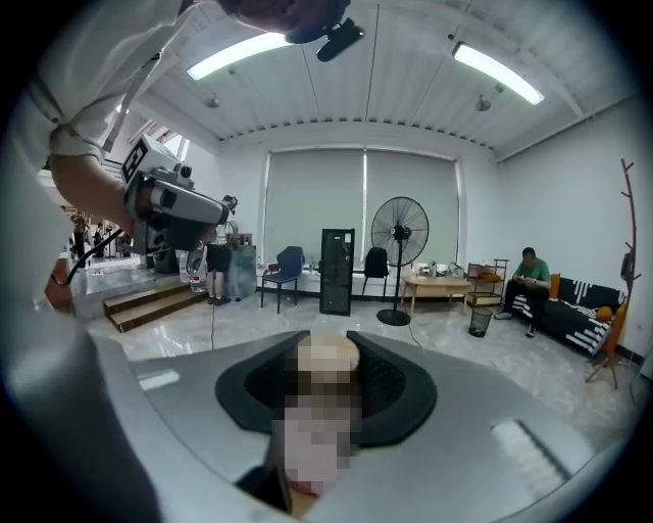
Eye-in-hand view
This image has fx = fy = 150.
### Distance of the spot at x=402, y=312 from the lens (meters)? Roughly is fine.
1.90 meters

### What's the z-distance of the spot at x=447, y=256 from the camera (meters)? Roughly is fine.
2.40 meters

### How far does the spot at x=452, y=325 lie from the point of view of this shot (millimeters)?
1502 millimeters

